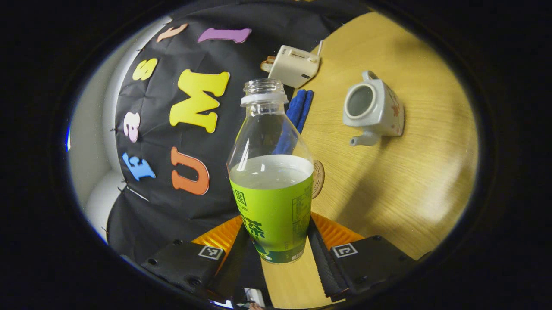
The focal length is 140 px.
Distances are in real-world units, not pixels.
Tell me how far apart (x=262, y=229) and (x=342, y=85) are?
0.341 meters

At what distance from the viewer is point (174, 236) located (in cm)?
54.5

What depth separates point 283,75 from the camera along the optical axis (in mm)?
415

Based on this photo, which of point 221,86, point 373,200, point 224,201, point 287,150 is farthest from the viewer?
point 224,201

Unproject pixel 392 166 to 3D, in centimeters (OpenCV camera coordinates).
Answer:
(14.5, 1.2, 12.5)

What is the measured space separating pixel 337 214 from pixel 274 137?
193mm

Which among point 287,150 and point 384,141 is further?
point 384,141

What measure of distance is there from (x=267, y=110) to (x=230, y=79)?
1.962ft

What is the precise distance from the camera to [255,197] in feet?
0.267

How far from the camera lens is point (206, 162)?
62.5 cm

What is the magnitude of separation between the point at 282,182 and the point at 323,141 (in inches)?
9.53

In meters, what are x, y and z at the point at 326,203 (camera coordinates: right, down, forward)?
(0.094, 0.096, 0.230)

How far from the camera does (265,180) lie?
0.080 meters

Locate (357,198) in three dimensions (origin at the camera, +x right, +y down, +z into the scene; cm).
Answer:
(11.9, 6.6, 16.7)

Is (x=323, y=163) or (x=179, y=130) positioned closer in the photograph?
(x=323, y=163)

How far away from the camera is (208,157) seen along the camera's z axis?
2.023 ft

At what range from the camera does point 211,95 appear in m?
0.519

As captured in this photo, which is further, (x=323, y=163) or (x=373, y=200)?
(x=323, y=163)

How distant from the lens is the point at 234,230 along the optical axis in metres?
0.099

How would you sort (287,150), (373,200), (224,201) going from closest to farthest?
(287,150) < (373,200) < (224,201)

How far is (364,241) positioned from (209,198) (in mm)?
804

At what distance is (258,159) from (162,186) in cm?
94.2

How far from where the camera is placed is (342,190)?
203 mm
